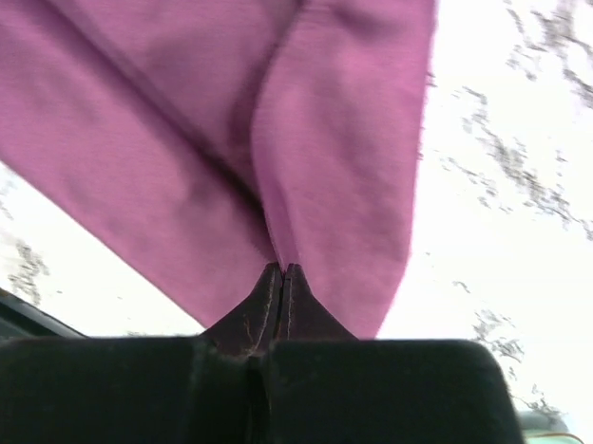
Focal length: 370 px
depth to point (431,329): 26.6 centimeters
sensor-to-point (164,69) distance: 15.0 centimeters
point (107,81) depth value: 15.0 centimeters
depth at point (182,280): 19.5 centimeters
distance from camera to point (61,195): 16.6 centimeters
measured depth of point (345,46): 14.8 centimeters
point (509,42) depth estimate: 16.6 centimeters
